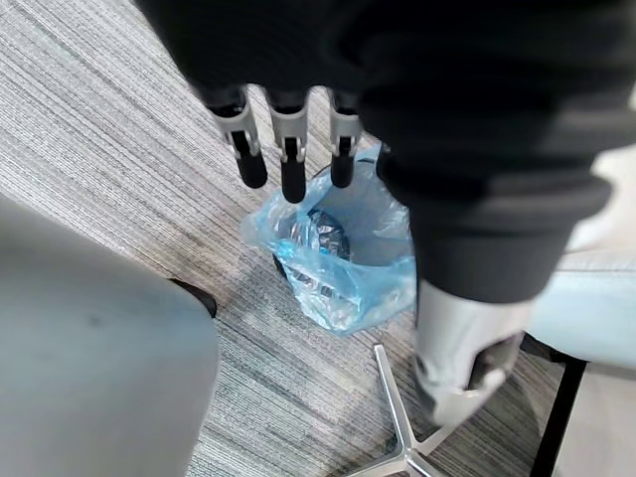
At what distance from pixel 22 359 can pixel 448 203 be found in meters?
0.119

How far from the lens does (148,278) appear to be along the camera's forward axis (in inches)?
5.27

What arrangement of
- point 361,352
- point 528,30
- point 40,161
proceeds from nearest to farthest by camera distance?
1. point 528,30
2. point 40,161
3. point 361,352

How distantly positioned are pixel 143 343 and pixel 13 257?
0.049 metres

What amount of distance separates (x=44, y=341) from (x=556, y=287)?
55.9 cm

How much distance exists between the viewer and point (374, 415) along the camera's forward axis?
64.8 centimetres

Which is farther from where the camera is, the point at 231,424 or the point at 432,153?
the point at 231,424

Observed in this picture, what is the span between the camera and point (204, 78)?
71 mm

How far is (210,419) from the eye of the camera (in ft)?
1.740

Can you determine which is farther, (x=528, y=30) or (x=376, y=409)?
(x=376, y=409)

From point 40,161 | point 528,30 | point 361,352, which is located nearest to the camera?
point 528,30

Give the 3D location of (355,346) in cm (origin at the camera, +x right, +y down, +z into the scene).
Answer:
(6.0, 21.4, 64.3)

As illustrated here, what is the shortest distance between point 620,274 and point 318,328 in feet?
1.570

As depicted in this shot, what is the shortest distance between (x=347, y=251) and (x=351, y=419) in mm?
354

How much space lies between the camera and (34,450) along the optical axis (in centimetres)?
8.2

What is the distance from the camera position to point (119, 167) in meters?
0.510

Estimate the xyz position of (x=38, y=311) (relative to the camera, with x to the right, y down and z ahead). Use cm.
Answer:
(-8.7, 2.0, 8.9)

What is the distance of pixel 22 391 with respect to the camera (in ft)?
0.269

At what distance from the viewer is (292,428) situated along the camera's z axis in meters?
0.583

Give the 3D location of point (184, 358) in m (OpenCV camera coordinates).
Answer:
(-0.066, 0.051, 0.138)

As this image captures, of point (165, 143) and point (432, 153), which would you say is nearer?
point (432, 153)

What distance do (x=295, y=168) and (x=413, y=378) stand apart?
0.656 meters

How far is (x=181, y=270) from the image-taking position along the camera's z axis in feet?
1.749
